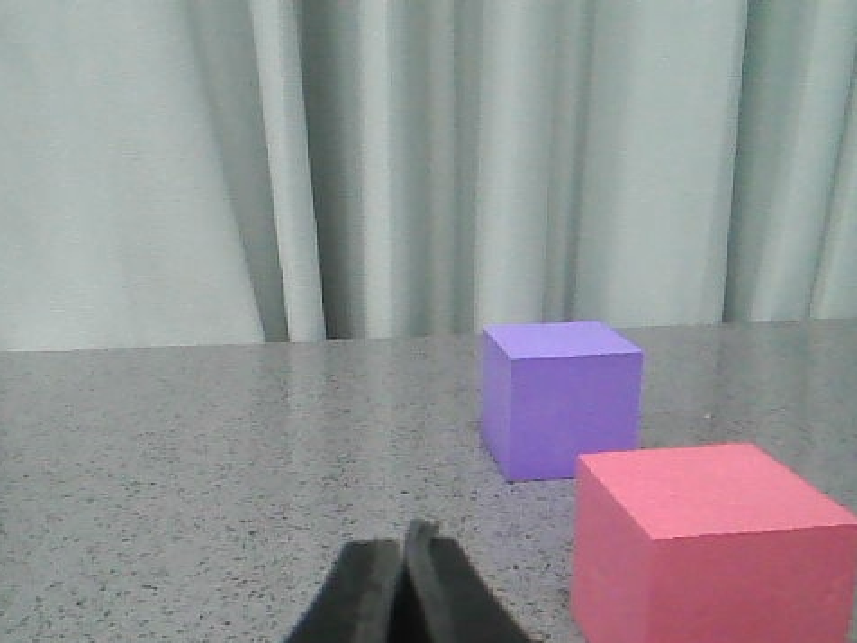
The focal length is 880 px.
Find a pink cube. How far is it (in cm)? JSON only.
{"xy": [713, 562], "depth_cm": 23.5}
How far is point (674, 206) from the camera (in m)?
0.66
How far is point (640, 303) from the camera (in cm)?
68.5
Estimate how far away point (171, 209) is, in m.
0.62
